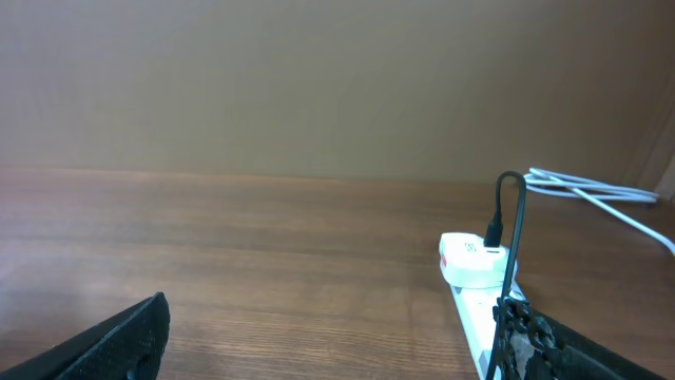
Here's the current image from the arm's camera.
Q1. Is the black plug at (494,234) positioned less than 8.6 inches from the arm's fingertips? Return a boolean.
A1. false

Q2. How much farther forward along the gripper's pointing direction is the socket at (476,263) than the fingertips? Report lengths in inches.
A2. 8.1

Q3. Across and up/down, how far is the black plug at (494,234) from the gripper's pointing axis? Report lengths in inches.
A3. 6.3 to the right; 4.5 down

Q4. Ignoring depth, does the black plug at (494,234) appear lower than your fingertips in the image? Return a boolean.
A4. false

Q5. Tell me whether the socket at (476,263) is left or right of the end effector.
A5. right

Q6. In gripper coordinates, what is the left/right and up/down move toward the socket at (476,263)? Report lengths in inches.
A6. 5.5 to the right; 5.3 down

